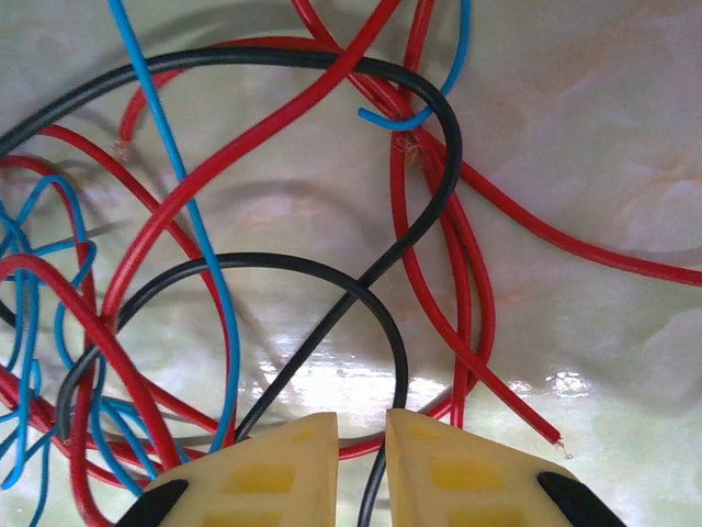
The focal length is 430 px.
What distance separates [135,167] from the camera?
115 mm

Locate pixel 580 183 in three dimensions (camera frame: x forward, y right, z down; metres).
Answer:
(0.092, 0.049, -0.017)

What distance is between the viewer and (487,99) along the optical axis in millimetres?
92

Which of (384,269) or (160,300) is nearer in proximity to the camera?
(384,269)

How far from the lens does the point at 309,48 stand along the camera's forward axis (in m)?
0.09

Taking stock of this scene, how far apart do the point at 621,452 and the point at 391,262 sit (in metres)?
0.07

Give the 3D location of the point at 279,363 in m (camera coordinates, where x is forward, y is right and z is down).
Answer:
(0.120, -0.021, 0.028)

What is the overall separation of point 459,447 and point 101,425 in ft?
0.41

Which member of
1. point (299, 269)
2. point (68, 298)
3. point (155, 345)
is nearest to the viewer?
point (68, 298)

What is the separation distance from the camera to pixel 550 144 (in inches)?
3.59

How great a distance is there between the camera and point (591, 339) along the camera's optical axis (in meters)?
0.10

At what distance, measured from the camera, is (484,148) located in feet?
0.31

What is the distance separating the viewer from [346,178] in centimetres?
10.3

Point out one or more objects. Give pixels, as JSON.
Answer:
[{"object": "black cable", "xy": [398, 362]}]

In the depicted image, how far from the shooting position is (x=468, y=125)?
94 mm

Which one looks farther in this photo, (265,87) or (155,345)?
(155,345)

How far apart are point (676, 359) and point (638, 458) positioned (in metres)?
0.03

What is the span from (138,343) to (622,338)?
13.2 cm
